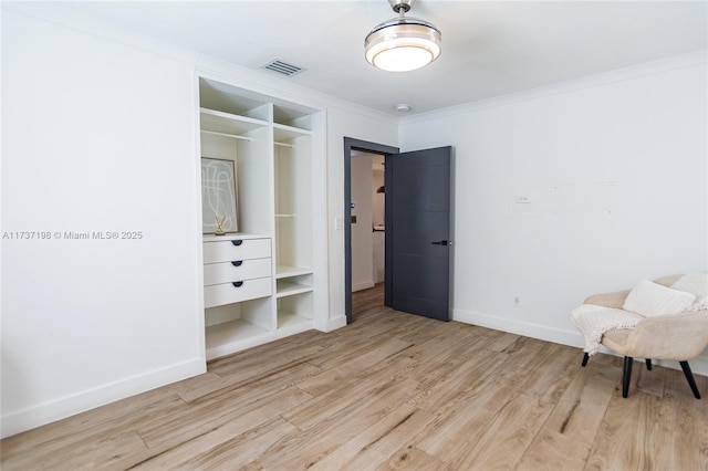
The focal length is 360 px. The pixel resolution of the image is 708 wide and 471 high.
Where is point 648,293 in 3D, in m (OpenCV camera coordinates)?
(2.23, 0.44, 2.75)

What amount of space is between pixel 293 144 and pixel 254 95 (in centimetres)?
88

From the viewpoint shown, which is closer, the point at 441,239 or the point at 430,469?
the point at 430,469

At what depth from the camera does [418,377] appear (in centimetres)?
285

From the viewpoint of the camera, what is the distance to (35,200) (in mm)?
2174

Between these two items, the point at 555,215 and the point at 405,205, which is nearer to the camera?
the point at 555,215

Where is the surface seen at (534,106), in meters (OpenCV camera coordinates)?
(1.82, -1.30, 3.65)

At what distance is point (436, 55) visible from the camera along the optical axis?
221cm

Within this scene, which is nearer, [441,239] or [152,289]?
[152,289]

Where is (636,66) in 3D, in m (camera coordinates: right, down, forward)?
(2.36, -1.41, 3.04)

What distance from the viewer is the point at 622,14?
7.39 feet

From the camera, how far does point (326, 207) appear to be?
390 cm

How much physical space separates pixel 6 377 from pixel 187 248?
1.25 meters

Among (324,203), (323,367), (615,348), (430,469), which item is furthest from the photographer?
(324,203)

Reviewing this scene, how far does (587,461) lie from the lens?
1.88m

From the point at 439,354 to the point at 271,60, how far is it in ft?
9.53

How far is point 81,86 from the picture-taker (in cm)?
232

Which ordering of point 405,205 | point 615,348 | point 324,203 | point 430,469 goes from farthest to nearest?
point 405,205
point 324,203
point 615,348
point 430,469

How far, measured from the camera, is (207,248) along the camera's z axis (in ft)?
10.3

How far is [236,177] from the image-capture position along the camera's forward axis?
396cm

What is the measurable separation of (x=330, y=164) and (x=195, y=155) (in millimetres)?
1469

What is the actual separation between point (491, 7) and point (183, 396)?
10.6ft

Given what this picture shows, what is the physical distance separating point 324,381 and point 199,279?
127cm
